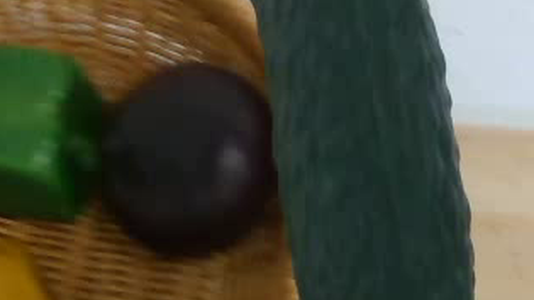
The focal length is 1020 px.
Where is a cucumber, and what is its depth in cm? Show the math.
Location: (367, 156)
Opposite edges: (283, 210), (461, 180)
Size in the image = sqrt((461 - 283)**2 + (210 - 180)**2) = 181 px
Real size ~ 3.4 cm
Distance from the camera = focal length * real size / size in the image = 1020 * 3.4 / 181 = 19.2 cm
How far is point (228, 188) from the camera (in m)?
0.406
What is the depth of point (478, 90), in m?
0.498
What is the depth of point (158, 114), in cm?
41.0
